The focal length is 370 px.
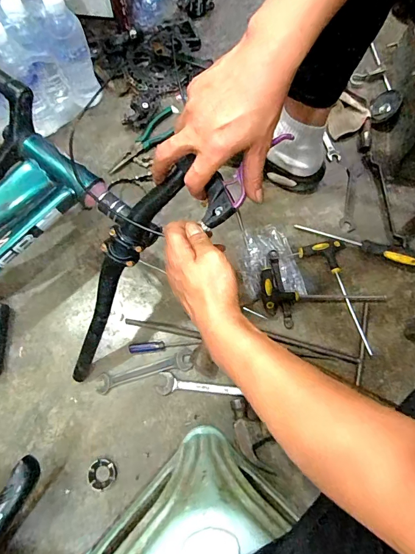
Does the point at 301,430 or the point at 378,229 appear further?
the point at 378,229

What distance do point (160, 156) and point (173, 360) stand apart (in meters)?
0.352

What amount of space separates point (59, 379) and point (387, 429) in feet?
1.660

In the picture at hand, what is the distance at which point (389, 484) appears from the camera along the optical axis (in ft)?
0.758

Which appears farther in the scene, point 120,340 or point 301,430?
point 120,340

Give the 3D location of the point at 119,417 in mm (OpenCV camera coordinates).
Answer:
(-140, 220, 591)

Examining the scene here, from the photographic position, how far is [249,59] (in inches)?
12.38

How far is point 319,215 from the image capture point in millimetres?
711

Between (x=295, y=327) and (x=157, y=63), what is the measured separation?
2.081 feet

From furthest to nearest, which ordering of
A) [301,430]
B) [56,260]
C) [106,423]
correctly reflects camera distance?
[56,260] > [106,423] > [301,430]

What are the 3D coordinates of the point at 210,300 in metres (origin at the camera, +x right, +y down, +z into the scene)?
(0.003, 0.023, 0.364)

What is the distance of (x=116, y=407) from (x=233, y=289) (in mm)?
339

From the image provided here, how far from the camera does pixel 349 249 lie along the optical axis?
0.674 m

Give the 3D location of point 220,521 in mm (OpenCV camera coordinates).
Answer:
(12, 228, 357)

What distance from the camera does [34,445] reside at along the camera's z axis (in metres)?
0.574

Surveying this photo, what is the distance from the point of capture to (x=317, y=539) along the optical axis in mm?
316

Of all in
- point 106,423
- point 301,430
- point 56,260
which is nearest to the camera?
point 301,430

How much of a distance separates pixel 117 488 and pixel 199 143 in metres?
0.505

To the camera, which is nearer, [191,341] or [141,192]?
[191,341]

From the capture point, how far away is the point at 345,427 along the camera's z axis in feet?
0.859

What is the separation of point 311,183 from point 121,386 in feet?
1.643

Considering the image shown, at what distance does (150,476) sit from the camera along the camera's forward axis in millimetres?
566

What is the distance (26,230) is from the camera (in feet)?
1.702
